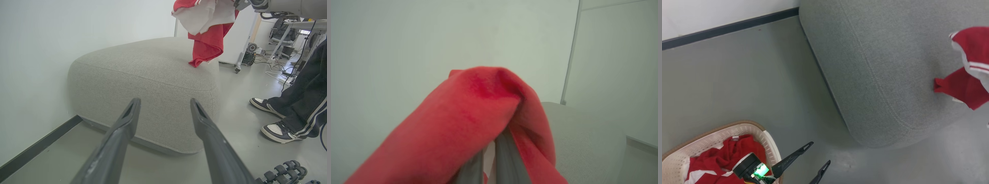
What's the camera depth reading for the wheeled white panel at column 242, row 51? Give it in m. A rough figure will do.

about 1.50 meters

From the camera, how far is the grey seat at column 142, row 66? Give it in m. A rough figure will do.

about 0.38 meters

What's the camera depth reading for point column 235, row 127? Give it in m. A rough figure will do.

about 0.70 meters

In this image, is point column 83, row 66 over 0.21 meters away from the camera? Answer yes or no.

yes

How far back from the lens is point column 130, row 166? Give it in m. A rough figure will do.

about 0.44 meters

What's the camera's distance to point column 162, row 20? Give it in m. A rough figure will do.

about 1.09 meters

